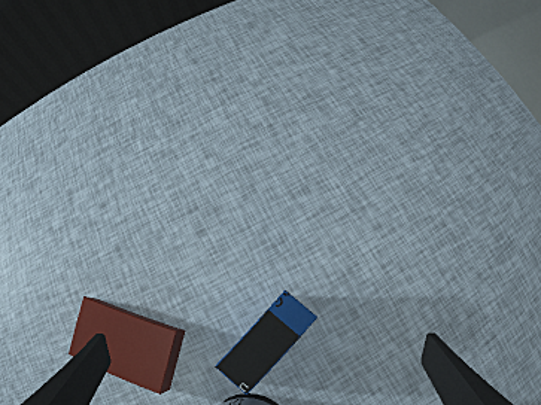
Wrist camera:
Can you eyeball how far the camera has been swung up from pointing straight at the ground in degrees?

19 deg.

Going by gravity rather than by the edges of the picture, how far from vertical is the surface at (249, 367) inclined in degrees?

90 deg.

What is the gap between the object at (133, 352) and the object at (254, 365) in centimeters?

3.9 centimetres.

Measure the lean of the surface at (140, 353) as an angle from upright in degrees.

90 deg.

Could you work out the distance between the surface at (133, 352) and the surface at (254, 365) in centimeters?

10.1 centimetres.

